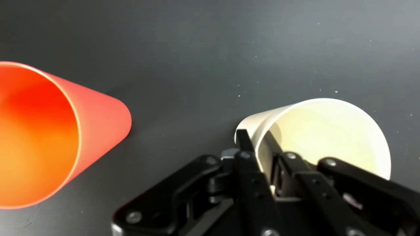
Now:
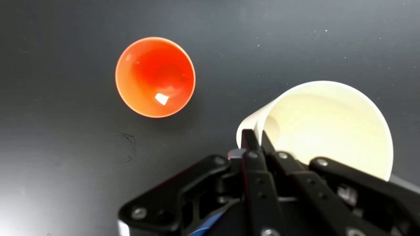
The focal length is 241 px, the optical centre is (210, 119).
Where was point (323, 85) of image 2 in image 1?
moved
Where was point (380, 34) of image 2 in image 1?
[411, 108]
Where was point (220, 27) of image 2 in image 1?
[189, 61]
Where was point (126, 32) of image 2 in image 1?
[58, 47]
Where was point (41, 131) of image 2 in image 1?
out of view
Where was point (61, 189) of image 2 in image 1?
out of view
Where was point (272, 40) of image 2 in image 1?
[259, 91]
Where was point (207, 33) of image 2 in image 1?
[170, 67]
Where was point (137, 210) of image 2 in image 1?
on the gripper
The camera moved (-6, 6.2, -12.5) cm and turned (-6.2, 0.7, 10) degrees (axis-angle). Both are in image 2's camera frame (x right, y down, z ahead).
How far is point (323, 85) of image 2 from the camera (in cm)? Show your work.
Same point in image 1: it moved, so can't triangulate
Depth ~ 17.6 cm
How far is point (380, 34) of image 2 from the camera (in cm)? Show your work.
Same point in image 1: (411, 108)
Lens distortion: small
With the camera's turn undone = (411, 108) rotated by (6.2, -0.7, -10) degrees = (402, 47)
Parallax in x = 402 - 380 = 22 px
Pixels from centre = 402 - 210 = 192 px
Depth = (focal length * move right - pixels from centre * move ahead) / parallax = (241 * (-6) - 192 * (-12.5)) / 22 = (-1446 - (-2400)) / 22 = 954 / 22 = 43.4 cm
